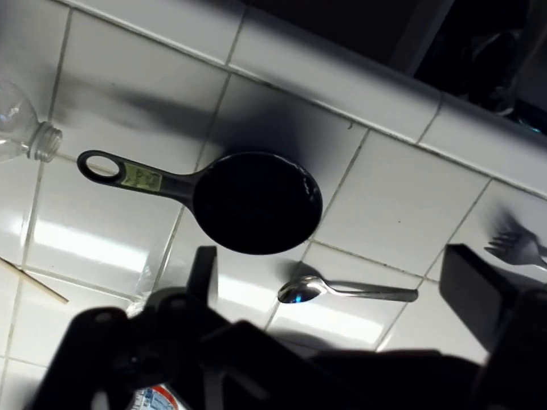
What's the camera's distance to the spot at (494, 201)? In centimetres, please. 35.1 cm
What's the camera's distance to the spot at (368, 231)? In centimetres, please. 35.8 cm
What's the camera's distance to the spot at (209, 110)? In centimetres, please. 30.7 cm
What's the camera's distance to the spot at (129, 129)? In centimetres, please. 31.1 cm
